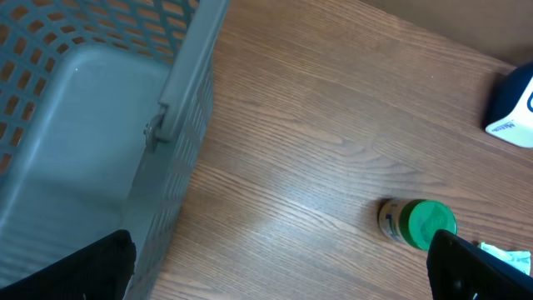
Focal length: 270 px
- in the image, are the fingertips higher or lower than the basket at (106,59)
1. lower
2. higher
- 1.
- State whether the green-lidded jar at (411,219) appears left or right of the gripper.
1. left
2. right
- 2.
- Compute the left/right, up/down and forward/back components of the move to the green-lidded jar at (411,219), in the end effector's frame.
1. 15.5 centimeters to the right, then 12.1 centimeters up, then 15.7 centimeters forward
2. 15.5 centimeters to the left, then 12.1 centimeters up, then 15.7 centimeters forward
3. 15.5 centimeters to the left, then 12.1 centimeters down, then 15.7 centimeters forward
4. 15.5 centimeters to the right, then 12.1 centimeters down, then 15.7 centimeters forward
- 4.
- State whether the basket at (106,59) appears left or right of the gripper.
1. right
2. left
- 2.
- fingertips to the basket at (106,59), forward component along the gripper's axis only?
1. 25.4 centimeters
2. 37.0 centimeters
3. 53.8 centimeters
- 2.
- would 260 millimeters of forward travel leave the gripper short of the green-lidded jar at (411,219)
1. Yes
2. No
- 2.
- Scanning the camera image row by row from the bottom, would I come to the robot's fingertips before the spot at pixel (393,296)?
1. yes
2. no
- 2.
